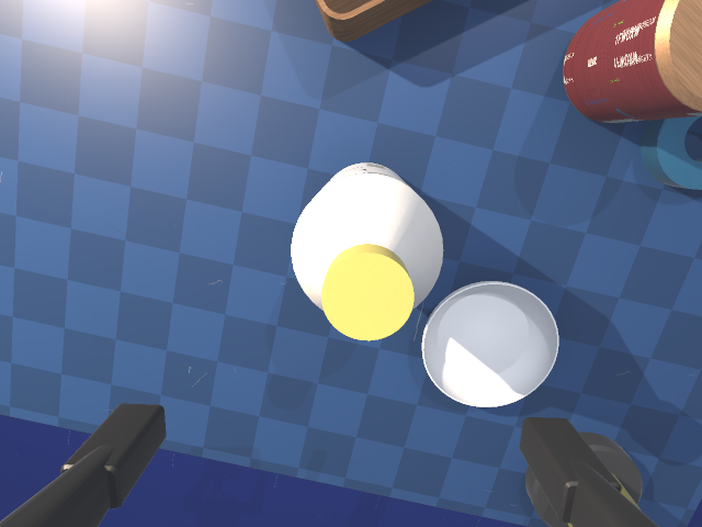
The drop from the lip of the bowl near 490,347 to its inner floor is 21 mm.
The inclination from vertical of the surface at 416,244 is 28 degrees.
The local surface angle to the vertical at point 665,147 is 90 degrees.
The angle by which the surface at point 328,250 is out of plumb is 28 degrees.
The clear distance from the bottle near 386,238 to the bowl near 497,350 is 50 mm.
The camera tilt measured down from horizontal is 75 degrees.
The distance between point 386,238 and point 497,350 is 231 mm.
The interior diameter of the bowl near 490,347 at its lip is 98 mm.
